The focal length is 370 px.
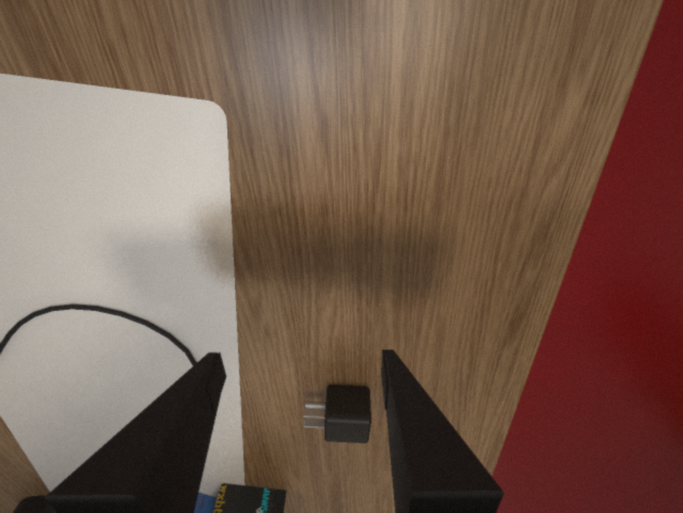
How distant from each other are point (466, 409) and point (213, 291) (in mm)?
217

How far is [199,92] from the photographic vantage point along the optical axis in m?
0.17

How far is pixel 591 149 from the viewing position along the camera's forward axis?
183 mm

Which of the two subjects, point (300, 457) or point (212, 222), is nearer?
point (212, 222)

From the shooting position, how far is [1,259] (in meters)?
0.23

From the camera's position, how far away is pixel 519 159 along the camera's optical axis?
18.7cm

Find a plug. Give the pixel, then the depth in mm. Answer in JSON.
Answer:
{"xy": [342, 414], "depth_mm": 262}

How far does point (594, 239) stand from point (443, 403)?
1.14 meters

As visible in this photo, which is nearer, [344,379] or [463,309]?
[463,309]

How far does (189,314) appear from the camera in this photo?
25.1 centimetres

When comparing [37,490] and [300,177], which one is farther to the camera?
[37,490]

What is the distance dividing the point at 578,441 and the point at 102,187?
2214 mm

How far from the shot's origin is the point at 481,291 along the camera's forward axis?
0.766ft

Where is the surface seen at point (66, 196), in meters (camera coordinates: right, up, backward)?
(-0.151, 0.033, -0.205)

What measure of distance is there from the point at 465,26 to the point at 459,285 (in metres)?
0.14

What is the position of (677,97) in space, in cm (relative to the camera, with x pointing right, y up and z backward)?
(84.3, 39.8, -93.7)

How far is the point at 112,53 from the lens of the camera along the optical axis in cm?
16.6

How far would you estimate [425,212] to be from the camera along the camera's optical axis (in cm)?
20.4
